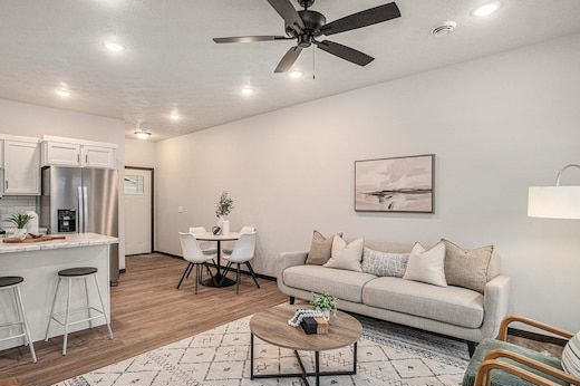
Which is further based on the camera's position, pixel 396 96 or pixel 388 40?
pixel 396 96

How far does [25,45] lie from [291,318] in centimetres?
353

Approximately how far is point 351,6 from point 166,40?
1670 mm

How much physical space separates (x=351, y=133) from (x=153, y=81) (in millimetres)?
2672

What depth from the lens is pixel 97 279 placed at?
132 inches

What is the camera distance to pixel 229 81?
13.7 feet

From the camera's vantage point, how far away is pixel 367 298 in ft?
11.3

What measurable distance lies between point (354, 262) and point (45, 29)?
12.7 feet

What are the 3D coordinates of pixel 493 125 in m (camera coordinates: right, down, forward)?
(2.09, -0.69, 3.62)

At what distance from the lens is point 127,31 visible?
9.43 feet

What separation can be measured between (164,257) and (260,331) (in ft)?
19.1

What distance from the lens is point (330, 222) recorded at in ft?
15.9

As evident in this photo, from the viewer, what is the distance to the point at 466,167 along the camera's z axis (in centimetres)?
378

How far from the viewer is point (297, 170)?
5.25 metres

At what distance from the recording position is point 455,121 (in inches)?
152

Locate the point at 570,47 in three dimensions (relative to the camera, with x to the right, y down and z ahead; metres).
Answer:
(2.54, -1.32, 3.26)

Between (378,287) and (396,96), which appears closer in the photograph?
(378,287)

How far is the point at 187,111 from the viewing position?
541cm

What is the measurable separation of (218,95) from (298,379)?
3.69 m

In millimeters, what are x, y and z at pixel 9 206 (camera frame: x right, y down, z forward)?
(-4178, 207, 4683)

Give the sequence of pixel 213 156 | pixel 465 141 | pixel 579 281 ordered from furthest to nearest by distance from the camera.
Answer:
pixel 213 156 → pixel 465 141 → pixel 579 281

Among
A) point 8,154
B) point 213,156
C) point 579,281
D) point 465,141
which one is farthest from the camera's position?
point 213,156
